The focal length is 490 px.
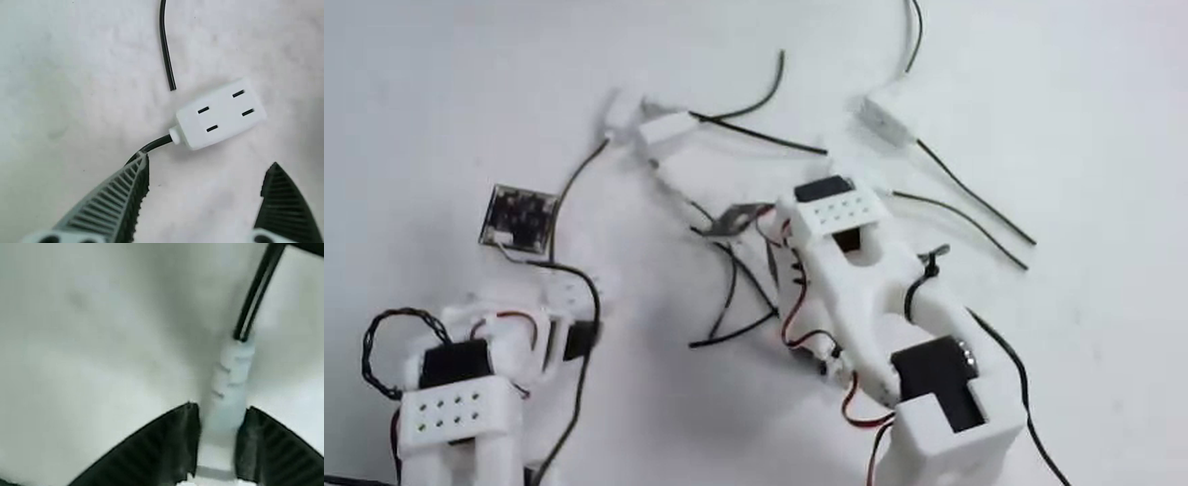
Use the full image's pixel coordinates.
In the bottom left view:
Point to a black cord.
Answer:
(264,281)

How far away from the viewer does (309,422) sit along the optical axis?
12.2 centimetres

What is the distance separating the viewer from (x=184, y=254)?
0.330 ft

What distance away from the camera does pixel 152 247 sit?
0.336ft

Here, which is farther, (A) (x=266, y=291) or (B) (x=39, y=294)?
(B) (x=39, y=294)

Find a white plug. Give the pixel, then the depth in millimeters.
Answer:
[229, 373], 114 millimeters

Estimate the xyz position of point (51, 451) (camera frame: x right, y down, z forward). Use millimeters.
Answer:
(-37, 30, 177)

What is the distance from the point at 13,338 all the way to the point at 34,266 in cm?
2.8

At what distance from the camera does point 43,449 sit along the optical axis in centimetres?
17.7

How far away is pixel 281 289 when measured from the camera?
98 millimetres

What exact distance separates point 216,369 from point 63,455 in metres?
0.081

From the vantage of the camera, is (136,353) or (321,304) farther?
(136,353)

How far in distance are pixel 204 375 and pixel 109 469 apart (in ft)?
0.110

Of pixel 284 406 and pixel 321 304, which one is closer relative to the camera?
pixel 321 304

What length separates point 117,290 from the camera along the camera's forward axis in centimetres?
11.4

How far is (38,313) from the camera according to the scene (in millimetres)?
129

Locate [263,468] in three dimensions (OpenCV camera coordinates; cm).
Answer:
(2.2, 2.3, 10.6)

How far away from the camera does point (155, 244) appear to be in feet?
0.333
